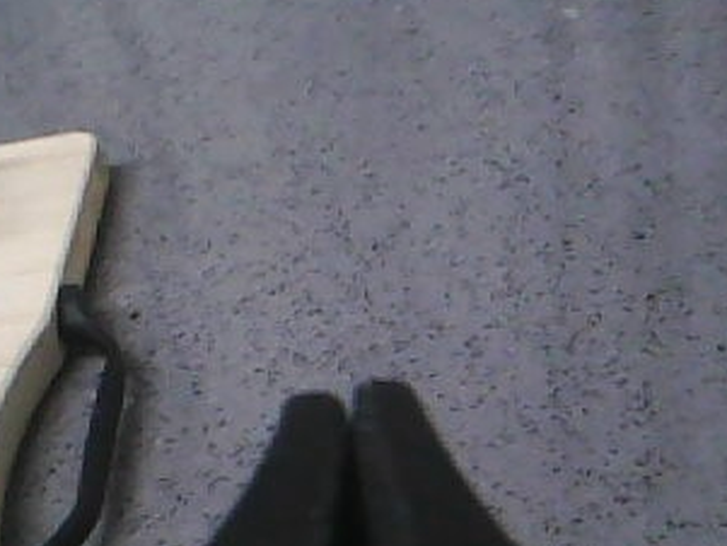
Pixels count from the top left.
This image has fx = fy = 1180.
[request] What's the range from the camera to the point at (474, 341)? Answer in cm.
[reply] 31.0 centimetres.
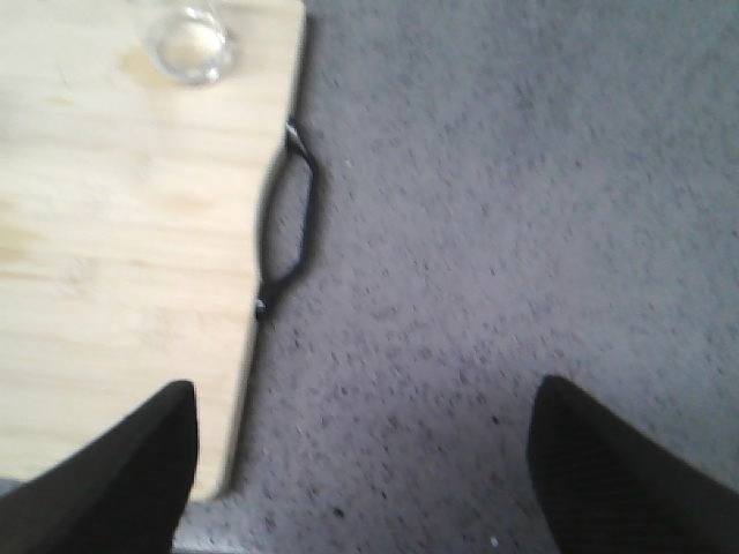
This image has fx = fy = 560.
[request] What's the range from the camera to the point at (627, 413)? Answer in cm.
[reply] 26.8 centimetres.
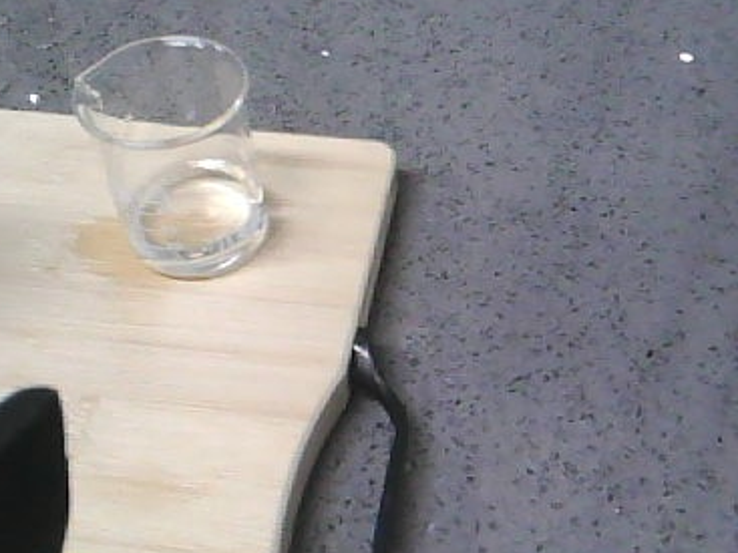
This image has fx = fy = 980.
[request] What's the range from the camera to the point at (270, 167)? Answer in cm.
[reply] 34.0 centimetres.
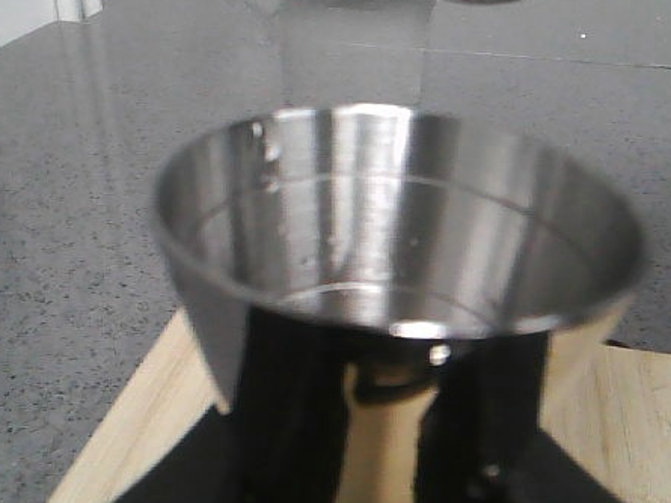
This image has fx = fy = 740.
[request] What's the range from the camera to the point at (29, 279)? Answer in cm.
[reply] 38.1 centimetres.
